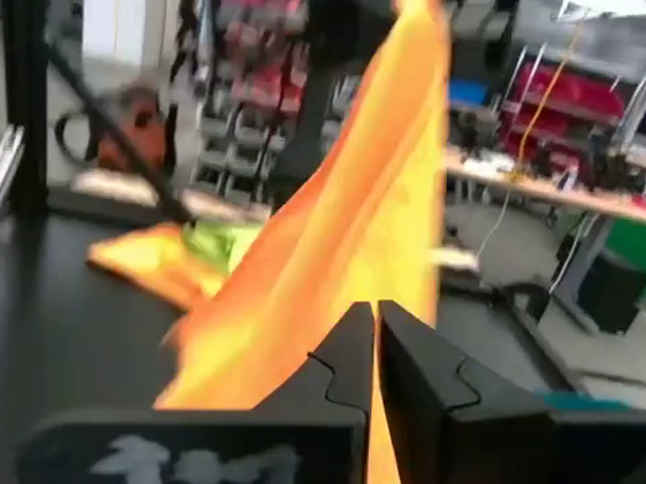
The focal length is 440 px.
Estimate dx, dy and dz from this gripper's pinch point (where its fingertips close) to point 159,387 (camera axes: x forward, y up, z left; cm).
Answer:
(26.9, -10.8, 15.5)

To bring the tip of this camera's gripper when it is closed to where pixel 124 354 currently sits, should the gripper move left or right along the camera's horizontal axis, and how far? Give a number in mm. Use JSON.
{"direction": "left", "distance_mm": 198}

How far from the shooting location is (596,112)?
4230mm

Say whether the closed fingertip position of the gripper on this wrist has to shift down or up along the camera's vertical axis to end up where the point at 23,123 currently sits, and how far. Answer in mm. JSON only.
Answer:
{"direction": "up", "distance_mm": 170}

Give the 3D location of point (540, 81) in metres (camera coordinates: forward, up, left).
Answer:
(4.402, 1.659, -2.242)

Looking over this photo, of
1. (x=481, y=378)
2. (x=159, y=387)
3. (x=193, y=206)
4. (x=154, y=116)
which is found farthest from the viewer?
(x=154, y=116)

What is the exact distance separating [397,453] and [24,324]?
0.44 meters

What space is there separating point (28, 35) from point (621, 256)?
3.21 m

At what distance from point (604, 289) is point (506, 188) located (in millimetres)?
1046

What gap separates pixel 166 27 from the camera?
448.5 centimetres

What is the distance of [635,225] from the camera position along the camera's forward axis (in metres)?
2.67

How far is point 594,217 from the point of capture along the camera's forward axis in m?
2.77

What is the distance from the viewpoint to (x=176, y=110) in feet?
10.14

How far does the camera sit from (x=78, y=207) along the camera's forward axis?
615 millimetres

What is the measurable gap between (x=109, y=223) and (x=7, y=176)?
131 millimetres

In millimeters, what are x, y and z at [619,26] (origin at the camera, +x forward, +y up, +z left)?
(4044, 2063, -2833)

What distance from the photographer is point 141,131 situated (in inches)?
113.13

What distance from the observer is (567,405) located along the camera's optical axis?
382 millimetres

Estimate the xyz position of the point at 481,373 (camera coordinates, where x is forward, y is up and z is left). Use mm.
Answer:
(67, -21, -25)

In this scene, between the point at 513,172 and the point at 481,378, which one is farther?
the point at 513,172

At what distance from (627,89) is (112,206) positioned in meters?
4.99

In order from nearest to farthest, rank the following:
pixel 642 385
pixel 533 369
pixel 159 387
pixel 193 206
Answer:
pixel 159 387 → pixel 533 369 → pixel 193 206 → pixel 642 385

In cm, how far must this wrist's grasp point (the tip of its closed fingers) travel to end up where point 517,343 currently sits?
56.2

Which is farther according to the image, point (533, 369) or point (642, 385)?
point (642, 385)

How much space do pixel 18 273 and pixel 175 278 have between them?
16.3 cm

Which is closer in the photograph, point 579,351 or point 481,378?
point 481,378

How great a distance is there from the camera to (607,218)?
8.621 ft
